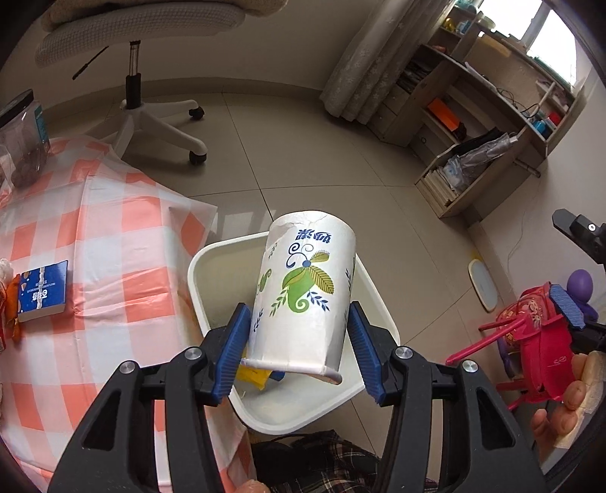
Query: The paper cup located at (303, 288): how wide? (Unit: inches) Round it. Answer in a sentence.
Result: The span of the paper cup located at (303, 288) from edge to edge is 2 in.
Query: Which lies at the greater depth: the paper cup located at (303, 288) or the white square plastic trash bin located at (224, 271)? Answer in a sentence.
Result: Depth comparison of the paper cup located at (303, 288) and the white square plastic trash bin located at (224, 271): the farther is the white square plastic trash bin.
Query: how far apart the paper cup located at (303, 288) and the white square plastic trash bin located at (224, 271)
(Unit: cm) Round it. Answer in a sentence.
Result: The paper cup located at (303, 288) and the white square plastic trash bin located at (224, 271) sit about 21 cm from each other.
